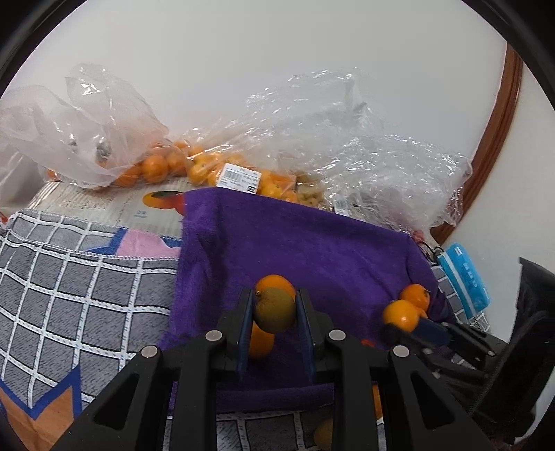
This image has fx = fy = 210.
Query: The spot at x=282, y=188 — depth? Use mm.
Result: 287
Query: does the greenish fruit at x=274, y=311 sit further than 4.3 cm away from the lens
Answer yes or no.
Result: Yes
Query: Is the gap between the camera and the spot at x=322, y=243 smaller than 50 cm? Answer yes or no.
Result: Yes
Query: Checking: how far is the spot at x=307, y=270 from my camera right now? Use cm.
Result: 23.0
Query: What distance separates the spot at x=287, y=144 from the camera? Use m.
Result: 0.288
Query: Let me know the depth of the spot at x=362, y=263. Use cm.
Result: 27.2
